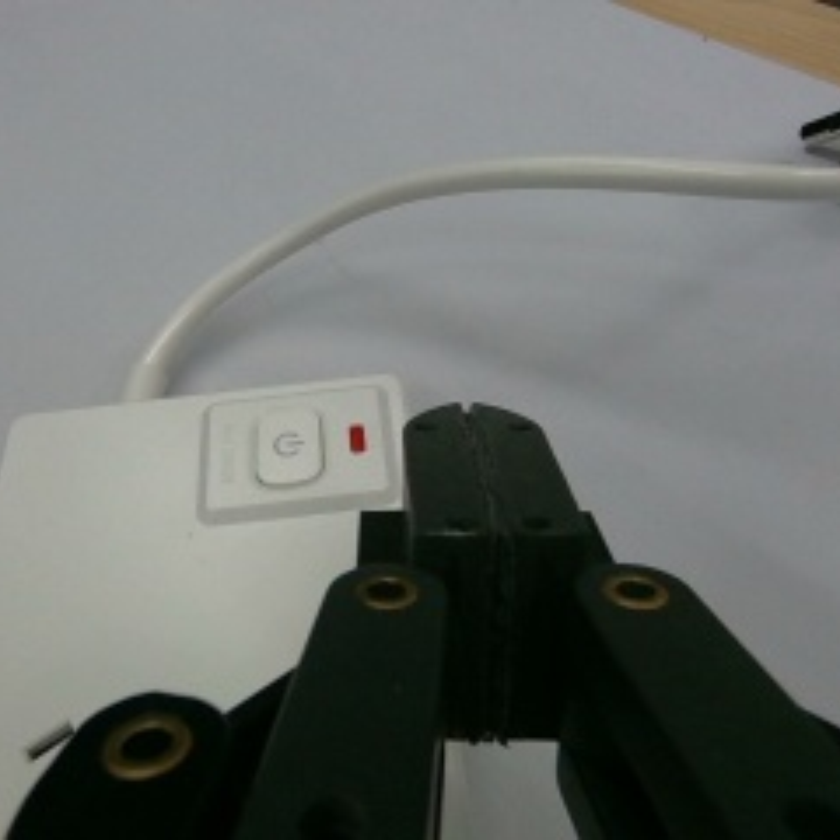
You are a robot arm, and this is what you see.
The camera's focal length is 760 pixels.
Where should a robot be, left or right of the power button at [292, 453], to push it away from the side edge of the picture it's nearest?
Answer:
left
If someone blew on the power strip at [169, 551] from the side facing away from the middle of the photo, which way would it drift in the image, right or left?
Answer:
right
